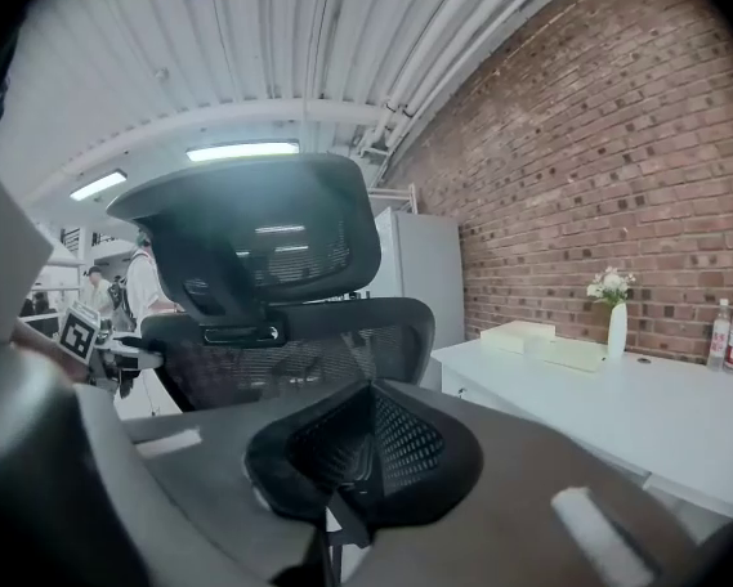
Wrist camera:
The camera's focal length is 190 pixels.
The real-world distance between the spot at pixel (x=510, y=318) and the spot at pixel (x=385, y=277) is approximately 0.837 metres.
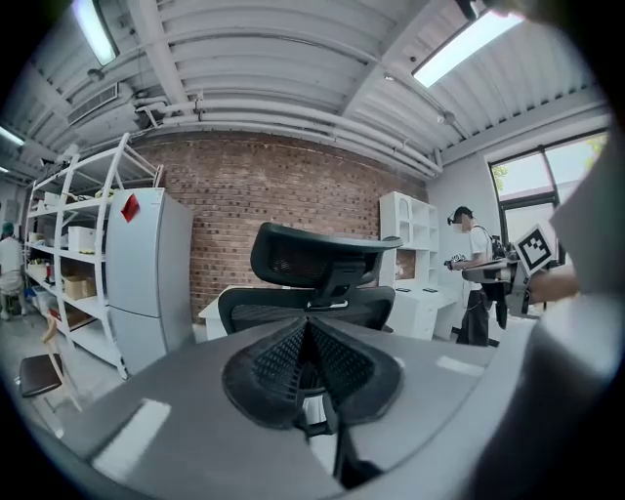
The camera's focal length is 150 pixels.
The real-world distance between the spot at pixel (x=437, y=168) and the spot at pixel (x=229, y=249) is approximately 3.120 metres.
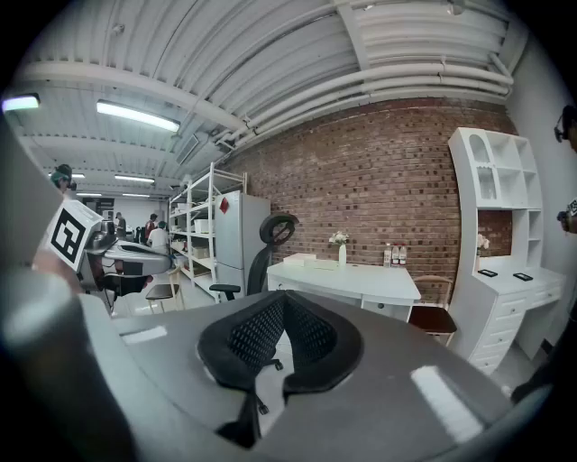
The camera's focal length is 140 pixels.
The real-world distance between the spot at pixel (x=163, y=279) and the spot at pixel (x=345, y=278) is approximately 3.277 metres.
